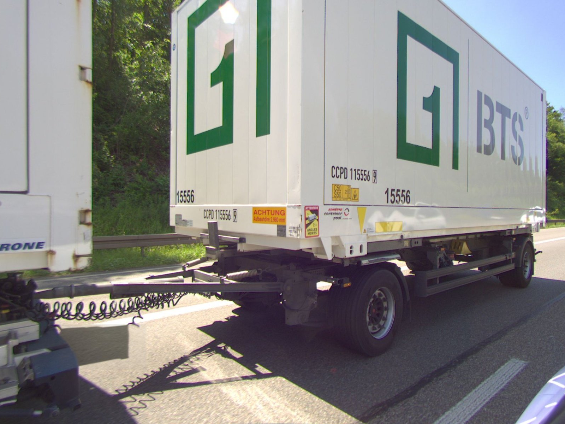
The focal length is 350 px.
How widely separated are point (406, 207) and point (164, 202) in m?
2.73

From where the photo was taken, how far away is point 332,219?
3008 millimetres

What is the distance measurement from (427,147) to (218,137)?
250cm

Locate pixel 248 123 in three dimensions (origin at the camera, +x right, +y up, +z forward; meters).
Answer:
(-0.38, 0.94, 3.85)

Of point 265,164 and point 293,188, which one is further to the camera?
point 265,164

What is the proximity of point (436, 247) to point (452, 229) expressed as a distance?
300mm

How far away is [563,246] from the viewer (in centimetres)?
1502

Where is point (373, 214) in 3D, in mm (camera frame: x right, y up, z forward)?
(889, -24, 3441)

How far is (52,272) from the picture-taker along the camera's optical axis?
763cm

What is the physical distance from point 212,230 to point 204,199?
424mm

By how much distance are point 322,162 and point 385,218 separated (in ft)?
3.33

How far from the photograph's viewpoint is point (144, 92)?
197 cm

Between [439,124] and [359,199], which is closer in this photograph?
[359,199]

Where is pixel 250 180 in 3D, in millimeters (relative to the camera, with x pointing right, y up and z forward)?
(-345, 329, 3823)

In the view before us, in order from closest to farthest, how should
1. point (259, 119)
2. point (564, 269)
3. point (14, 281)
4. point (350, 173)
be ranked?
point (350, 173), point (259, 119), point (14, 281), point (564, 269)

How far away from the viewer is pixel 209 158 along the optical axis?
4533mm

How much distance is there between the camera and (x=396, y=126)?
3.71 m

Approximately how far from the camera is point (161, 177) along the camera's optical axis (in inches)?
80.3

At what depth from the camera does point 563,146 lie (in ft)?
240

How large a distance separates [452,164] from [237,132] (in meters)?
2.79

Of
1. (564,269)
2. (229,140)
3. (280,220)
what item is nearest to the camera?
(280,220)

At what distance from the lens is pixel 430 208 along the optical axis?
13.8 ft
